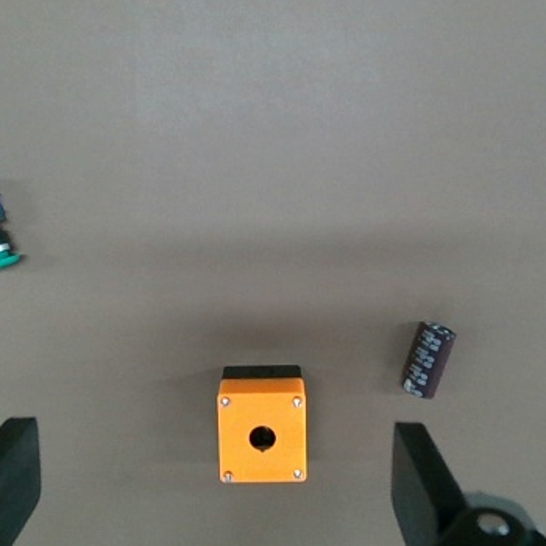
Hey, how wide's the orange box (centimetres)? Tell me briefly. I'd say 7 centimetres.
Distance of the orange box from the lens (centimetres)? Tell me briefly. About 50 centimetres from the camera.
